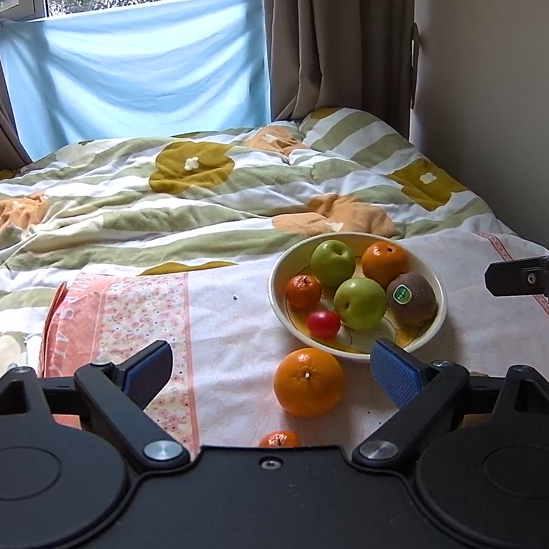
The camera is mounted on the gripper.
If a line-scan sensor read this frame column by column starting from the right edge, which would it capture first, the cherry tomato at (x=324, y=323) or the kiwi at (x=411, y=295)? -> The kiwi.
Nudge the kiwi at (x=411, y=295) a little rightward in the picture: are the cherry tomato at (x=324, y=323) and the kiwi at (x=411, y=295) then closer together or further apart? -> Further apart.
